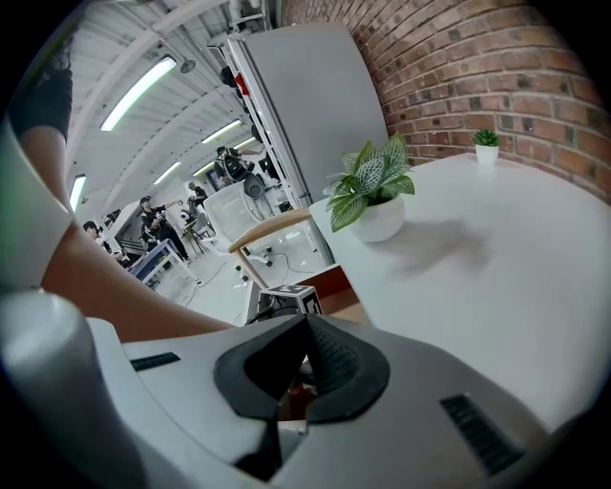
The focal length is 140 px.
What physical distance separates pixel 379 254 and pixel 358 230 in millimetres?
30

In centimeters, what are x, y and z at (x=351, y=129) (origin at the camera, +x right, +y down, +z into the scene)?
(20.8, -52.8, 54.6)

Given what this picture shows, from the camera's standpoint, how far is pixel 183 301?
5.804 feet

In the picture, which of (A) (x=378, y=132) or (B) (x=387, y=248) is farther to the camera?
(A) (x=378, y=132)

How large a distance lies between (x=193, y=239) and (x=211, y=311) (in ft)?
8.721

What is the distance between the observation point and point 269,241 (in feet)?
6.878

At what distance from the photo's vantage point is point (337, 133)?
549mm

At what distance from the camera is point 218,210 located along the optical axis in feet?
3.679

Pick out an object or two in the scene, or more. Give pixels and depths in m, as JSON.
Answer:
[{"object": "plant", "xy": [372, 187], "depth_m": 0.104}]

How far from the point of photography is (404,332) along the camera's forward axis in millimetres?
69

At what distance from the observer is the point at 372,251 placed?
5.23 inches

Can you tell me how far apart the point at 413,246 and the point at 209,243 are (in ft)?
5.400

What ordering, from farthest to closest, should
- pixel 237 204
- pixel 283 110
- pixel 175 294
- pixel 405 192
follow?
pixel 175 294 > pixel 237 204 > pixel 283 110 > pixel 405 192

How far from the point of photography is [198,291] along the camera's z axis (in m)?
1.837

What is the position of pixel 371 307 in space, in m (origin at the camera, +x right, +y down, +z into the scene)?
(0.046, 0.044, 0.092)

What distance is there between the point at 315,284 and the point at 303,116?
2.172ft

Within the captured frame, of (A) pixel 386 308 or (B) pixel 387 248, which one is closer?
(A) pixel 386 308

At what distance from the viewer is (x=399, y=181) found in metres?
0.086
